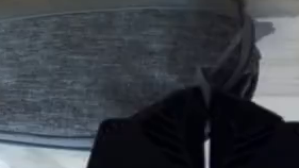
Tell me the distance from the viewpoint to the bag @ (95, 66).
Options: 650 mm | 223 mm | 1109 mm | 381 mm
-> 223 mm
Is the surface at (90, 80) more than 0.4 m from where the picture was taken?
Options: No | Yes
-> No
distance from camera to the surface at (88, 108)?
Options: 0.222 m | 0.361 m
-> 0.222 m
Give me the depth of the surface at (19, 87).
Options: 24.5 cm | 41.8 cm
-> 24.5 cm
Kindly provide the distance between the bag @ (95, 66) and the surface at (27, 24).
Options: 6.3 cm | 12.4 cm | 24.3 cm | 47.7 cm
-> 6.3 cm
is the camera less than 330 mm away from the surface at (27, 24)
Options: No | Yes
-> Yes
